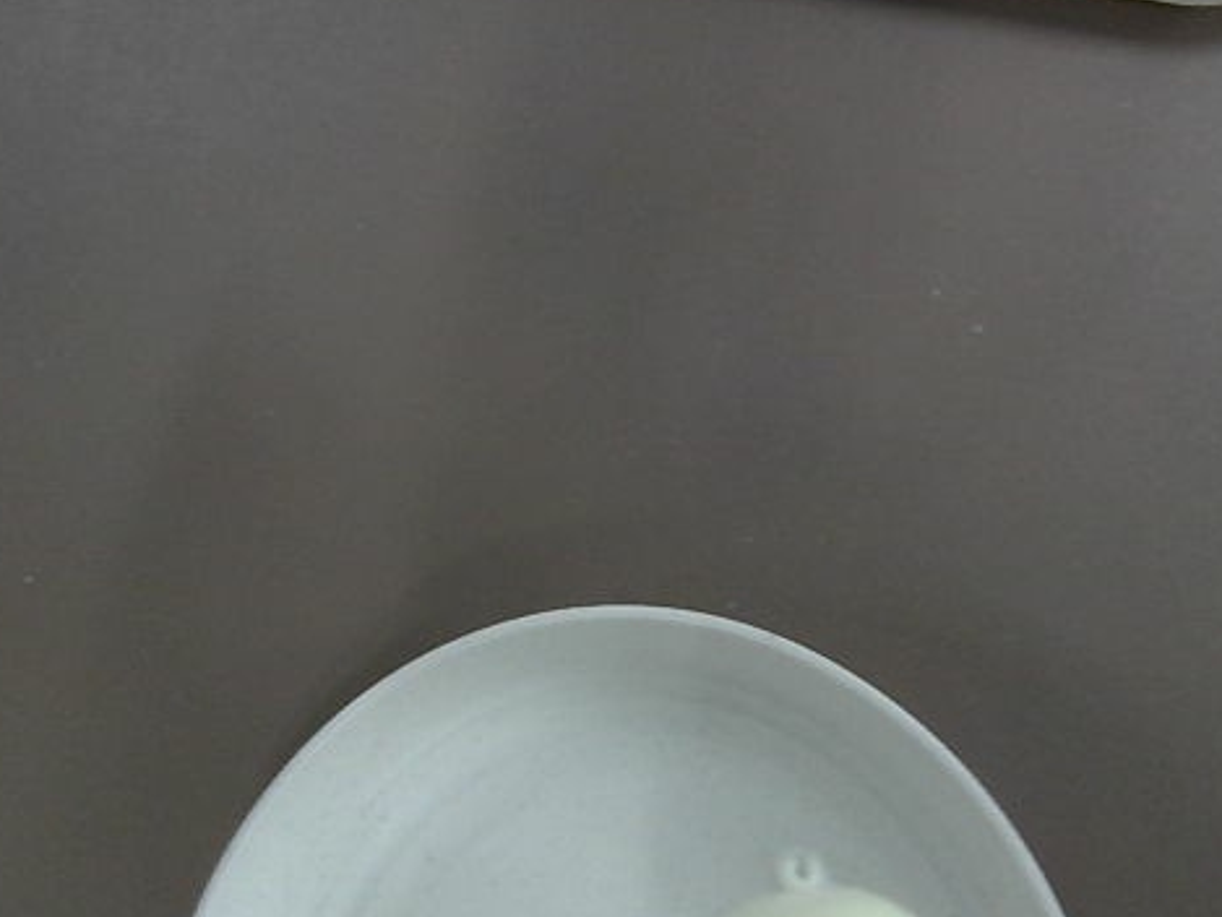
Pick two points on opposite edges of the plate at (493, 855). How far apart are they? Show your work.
Real size ~ 16.7 cm
Edges: (243, 825), (1009, 825)
Size in the image = 1009 - 243 = 766 px
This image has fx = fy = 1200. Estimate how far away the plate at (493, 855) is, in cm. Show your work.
Distance = focal length * real size / size in the image = 1200 * 16.7 / 766 = 26.2 cm
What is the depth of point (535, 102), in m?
0.354
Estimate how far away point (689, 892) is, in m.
0.274
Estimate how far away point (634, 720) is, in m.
0.283
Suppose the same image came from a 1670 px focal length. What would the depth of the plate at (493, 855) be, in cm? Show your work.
Distance = focal length * real size / size in the image = 1670 * 16.7 / 766 = 36.4 cm
